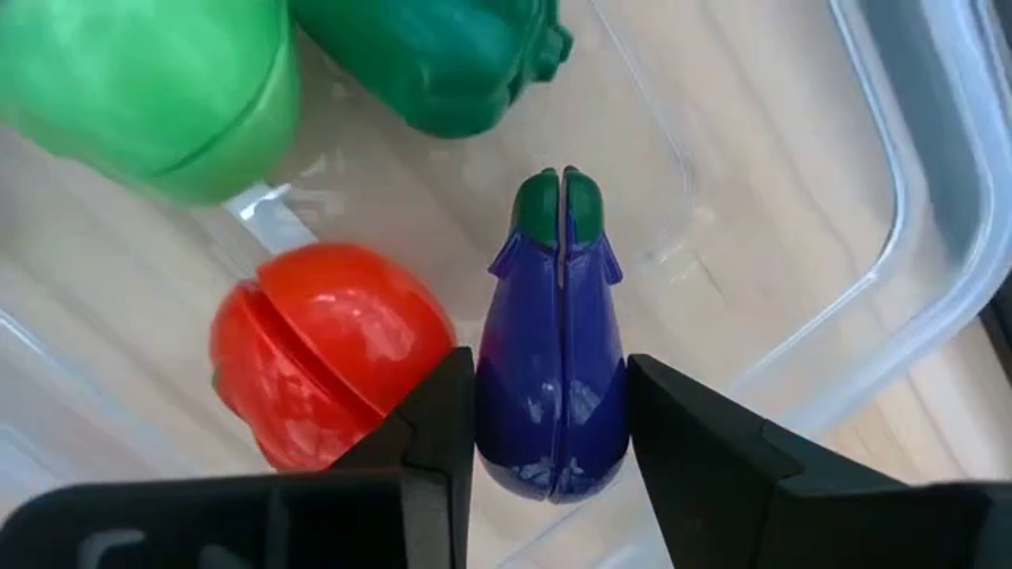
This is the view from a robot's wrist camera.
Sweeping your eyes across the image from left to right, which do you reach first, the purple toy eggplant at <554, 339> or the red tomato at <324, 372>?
the red tomato
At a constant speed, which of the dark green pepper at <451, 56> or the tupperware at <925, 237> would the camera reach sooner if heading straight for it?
the dark green pepper
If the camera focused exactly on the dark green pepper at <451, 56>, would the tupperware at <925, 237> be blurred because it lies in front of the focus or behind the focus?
behind the focus
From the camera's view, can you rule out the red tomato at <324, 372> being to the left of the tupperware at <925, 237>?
no
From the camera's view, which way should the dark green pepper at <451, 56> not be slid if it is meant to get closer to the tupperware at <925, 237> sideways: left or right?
left
